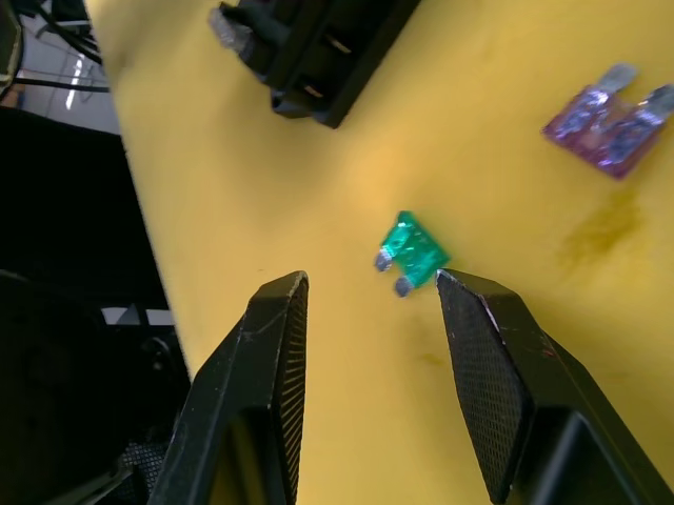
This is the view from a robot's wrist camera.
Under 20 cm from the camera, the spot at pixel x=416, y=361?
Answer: Yes
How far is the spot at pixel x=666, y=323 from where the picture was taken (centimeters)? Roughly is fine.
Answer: Relative to the camera, the spot at pixel x=666, y=323 sits at a depth of 8 cm.
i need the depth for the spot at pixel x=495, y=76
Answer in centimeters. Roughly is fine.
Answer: The distance from the camera to the spot at pixel x=495, y=76 is 11 cm.
